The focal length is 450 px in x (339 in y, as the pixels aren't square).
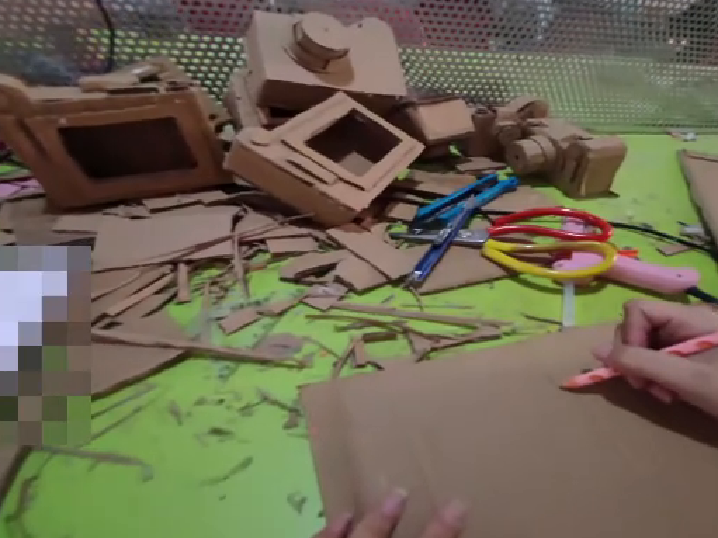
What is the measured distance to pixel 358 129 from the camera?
0.434 meters

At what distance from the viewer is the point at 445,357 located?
28.3 centimetres

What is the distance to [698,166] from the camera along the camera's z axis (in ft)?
1.734

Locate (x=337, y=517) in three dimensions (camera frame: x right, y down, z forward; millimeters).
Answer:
(-7, 138, 196)

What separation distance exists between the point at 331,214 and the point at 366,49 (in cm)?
24.4

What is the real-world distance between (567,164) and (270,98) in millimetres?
309

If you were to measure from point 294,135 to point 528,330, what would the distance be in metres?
0.275

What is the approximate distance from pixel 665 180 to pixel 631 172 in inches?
1.75

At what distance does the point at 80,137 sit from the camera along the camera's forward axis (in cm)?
43.3

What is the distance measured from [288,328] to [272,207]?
0.529ft

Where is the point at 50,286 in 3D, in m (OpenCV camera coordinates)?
(-0.199, 0.015, 0.353)

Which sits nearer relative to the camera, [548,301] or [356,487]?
[356,487]

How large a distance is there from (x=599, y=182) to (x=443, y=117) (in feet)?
0.635

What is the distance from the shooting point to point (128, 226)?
1.311 ft

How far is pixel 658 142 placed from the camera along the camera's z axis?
61.0 cm

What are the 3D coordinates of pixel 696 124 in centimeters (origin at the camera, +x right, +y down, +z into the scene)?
(59.1, -34.0, 67.8)

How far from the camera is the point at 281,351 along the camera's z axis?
29.8 cm

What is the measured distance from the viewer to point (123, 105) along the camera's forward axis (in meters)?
0.369

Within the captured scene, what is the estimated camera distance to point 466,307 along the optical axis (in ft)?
1.064
